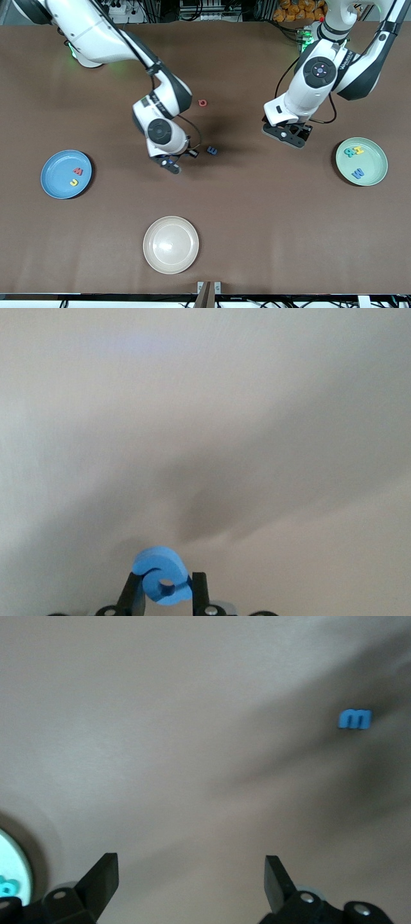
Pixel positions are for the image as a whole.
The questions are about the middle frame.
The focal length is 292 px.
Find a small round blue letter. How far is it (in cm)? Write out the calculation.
Pixel: (160, 576)
Edges: (146, 549), (178, 602)
Size in pixels = √((178 − 146)² + (602 − 549)²) = 62 px
Actual size ≈ 3.3 cm
Depth = focal length × actual size / size in pixels = 292 × 3.3 / 62 = 15.5 cm
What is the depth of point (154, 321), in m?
0.15
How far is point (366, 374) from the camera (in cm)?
16.3
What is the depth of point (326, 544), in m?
0.20
